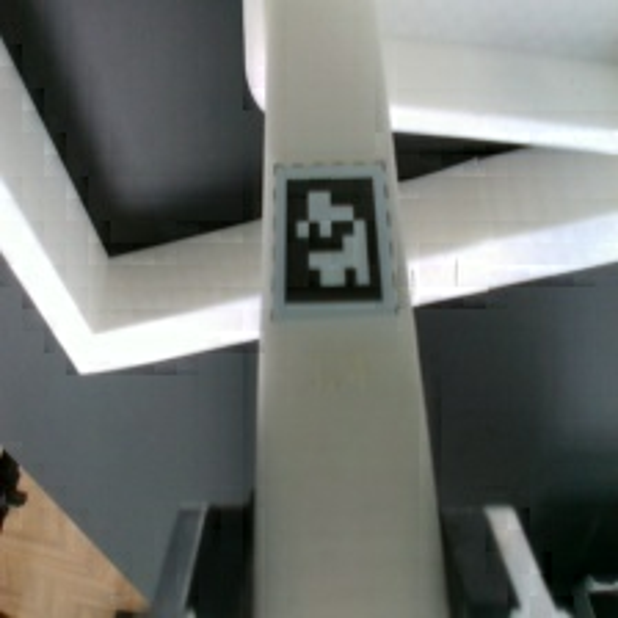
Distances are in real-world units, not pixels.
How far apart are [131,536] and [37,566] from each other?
2.717m

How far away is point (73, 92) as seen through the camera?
0.198 meters

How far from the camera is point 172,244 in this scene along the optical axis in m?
0.241

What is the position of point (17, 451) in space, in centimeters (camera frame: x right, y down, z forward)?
(-24.0, 6.7, 35.4)

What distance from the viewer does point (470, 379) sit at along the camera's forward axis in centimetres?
30.2

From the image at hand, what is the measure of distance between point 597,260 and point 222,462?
0.273m

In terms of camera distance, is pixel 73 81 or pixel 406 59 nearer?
pixel 406 59

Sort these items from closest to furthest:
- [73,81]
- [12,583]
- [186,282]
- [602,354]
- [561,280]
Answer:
[73,81], [186,282], [561,280], [602,354], [12,583]

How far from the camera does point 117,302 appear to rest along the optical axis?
0.234 m

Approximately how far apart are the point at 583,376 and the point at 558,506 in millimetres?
126

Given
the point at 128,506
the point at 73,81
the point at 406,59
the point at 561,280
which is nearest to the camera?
the point at 406,59

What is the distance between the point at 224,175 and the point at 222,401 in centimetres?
12.6

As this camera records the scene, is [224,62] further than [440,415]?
No

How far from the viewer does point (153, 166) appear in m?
0.218

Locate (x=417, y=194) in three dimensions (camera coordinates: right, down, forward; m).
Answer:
(0.052, -0.030, 0.215)

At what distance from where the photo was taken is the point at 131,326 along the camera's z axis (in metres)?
0.226

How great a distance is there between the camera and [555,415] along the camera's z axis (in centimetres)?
32.4

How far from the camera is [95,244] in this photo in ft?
0.777

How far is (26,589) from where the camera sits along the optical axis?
2728 millimetres

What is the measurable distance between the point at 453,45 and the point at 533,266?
0.234 ft

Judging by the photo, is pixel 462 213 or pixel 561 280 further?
pixel 561 280

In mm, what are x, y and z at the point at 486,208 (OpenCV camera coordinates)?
(81, -25, 203)

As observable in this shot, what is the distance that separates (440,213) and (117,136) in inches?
6.13
